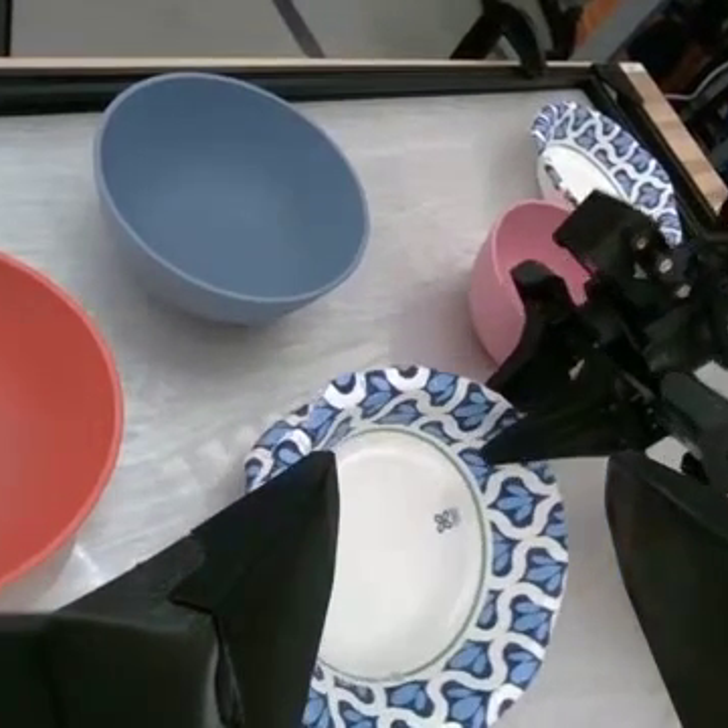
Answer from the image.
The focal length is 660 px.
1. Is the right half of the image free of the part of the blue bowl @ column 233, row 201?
Yes.
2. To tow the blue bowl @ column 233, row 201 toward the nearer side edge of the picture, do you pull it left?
Yes.
